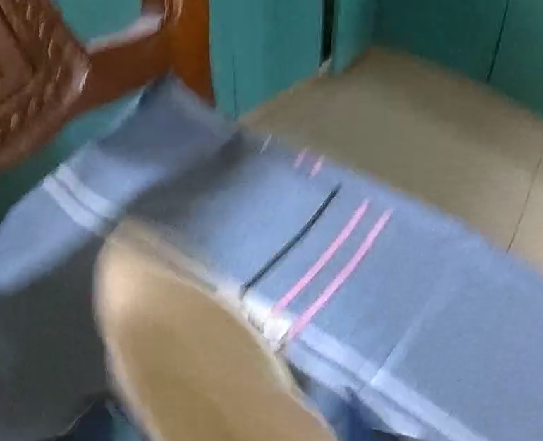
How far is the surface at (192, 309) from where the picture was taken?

~86 mm.

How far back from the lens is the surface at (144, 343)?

~79 mm.

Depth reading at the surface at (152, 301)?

~84 mm.

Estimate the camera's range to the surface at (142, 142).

~300 mm.

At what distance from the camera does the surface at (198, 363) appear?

~82 mm.

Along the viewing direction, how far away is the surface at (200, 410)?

~79 mm.

